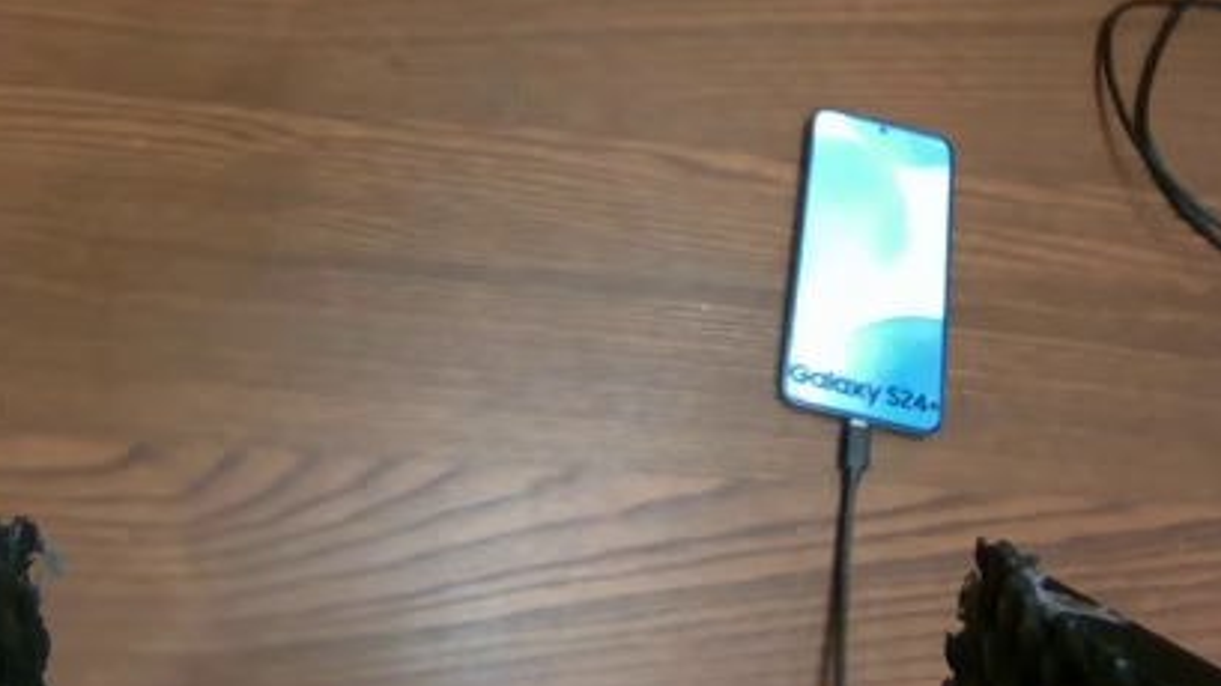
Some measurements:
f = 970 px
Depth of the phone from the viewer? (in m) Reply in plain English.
Roughly 0.448 m.

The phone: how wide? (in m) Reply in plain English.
Best guess: 0.074 m.

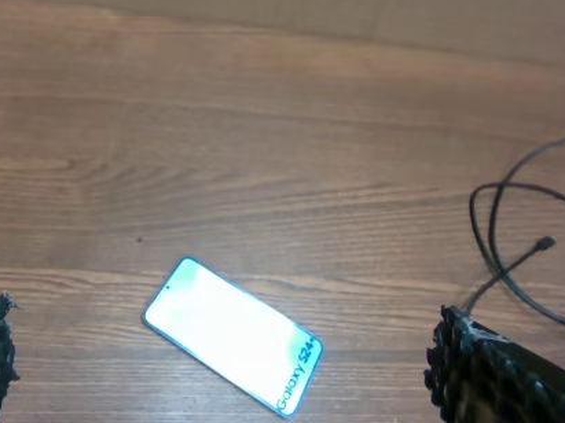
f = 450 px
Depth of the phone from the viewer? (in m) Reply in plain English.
Roughly 0.407 m.

